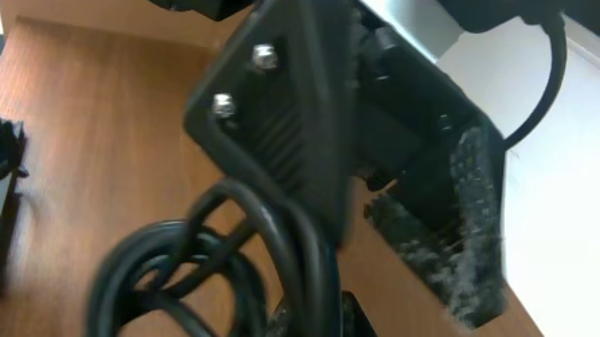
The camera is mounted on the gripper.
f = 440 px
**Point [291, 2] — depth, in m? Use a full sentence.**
From the lens, point [291, 2] is about 0.119 m away.

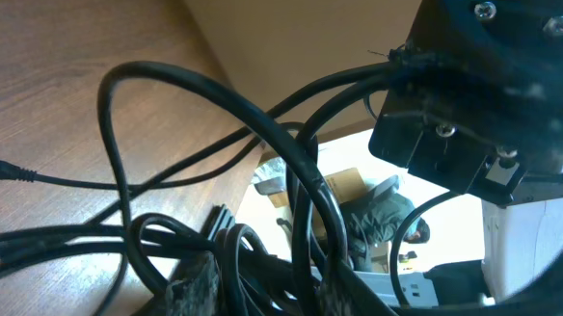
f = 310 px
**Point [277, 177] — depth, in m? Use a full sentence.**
From the lens, point [277, 177] is about 2.628 m away.

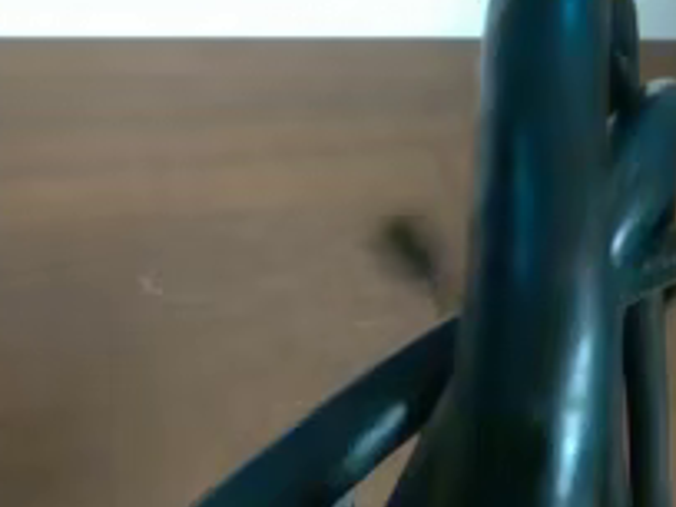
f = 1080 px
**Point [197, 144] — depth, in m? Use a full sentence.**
From the lens, point [197, 144] is about 0.657 m away.

